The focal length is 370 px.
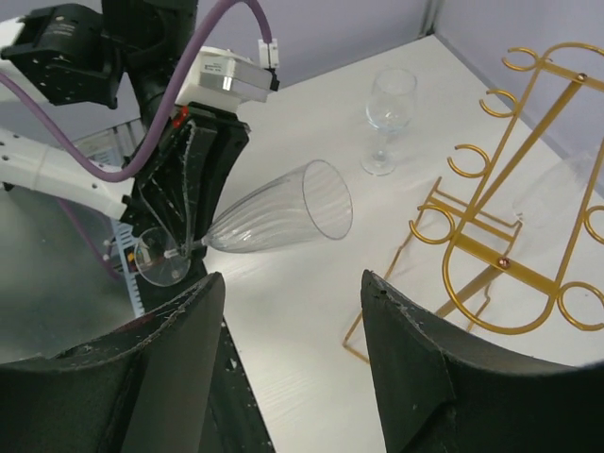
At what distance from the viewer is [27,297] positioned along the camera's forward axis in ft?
2.026

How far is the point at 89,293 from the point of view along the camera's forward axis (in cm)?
61.8

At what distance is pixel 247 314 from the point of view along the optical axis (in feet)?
1.952

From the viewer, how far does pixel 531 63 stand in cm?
72.4

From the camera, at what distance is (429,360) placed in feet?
0.245

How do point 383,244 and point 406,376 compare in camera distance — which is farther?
point 383,244

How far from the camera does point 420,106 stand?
79.4 centimetres

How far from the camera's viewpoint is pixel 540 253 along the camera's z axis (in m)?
0.625

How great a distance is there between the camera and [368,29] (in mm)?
874

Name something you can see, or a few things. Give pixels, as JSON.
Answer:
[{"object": "wine glass rack", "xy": [502, 263]}]

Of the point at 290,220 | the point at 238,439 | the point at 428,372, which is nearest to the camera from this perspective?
the point at 428,372

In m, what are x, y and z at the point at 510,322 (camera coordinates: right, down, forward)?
(0.325, 0.145, 0.572)

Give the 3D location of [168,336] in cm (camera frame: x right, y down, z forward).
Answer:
(-3.1, 2.4, 8.4)

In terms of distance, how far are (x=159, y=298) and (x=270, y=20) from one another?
1.924 ft

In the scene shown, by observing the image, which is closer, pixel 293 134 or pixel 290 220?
pixel 290 220

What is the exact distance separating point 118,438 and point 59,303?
66.6 centimetres

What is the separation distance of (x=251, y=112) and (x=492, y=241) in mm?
546

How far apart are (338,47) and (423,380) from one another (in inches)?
36.58
